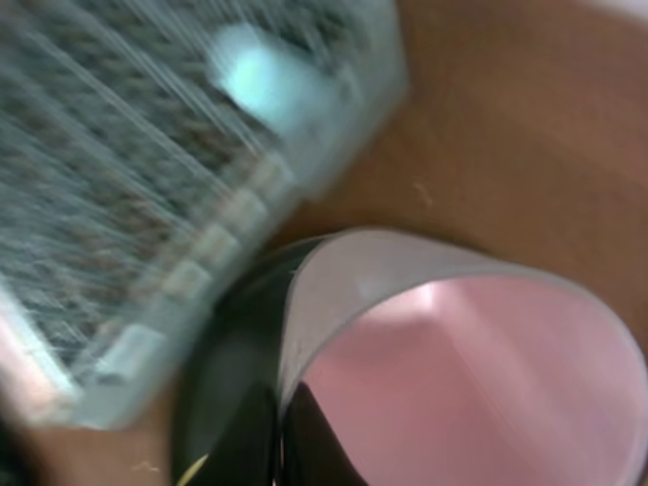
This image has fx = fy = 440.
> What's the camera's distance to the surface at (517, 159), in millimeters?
~423 mm
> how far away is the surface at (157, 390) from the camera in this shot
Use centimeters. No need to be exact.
~43 cm
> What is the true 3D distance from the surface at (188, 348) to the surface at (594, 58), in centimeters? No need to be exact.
~48 cm
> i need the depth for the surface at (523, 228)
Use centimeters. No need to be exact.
~41 cm
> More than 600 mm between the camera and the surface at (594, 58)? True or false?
false
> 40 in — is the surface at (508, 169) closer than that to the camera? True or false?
true
